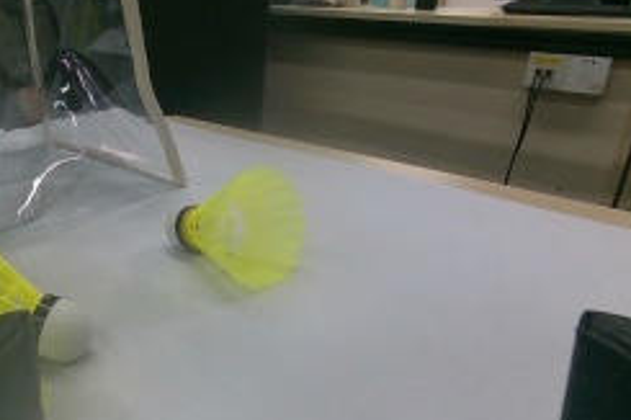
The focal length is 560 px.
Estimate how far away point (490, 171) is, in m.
1.469
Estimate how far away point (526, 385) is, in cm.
23.2
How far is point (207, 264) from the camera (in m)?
0.328
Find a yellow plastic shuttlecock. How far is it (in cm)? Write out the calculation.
Location: (243, 228)
Opposite edges: (220, 192), (275, 282)
Span in pixels = √((275 - 220)² + (282 - 192)²) = 105 px
Physical span ≈ 5.8 cm
Depth = focal length × physical span / span in pixels = 560 × 5.8 / 105 = 30.9 cm
